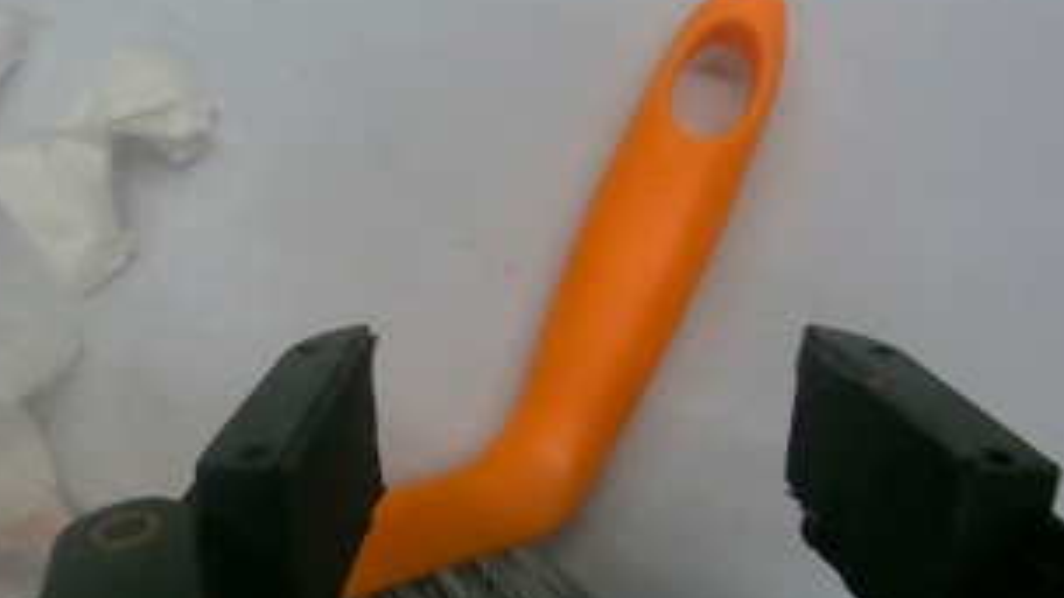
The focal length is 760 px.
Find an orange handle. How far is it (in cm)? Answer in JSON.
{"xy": [488, 505], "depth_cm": 13.1}
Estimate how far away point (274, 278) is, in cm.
15.6
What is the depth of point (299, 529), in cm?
7.1
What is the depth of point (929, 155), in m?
0.151
